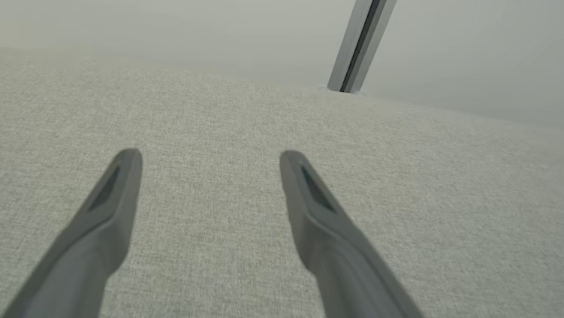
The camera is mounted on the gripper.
How far is point (277,62) from where the picture was taken?
28.3 inches
point (203,35) or point (155,260) nearer to camera
point (155,260)
Tell me by how much point (533,113) is farther from the camera than point (219,49).
5.9 inches
Let me know the depth of point (516,311).
8.9 inches
In this picture, how far from the camera is point (546,143)?
17.0 inches
Tell me the distance between point (203,35) and point (219,49).
1.6 inches
